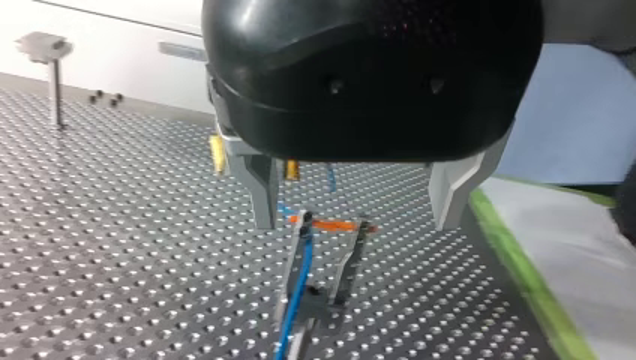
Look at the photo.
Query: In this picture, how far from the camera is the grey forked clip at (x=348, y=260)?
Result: About 20.2cm.
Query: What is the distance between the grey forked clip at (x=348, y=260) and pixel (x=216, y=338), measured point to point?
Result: About 17.8cm.
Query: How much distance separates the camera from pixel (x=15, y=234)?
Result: About 38.4cm.
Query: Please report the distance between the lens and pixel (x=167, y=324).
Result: About 33.5cm.
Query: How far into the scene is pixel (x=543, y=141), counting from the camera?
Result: About 87.9cm.
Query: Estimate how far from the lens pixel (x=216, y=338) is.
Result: About 33.6cm.
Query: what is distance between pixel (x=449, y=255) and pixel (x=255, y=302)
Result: About 24.3cm.
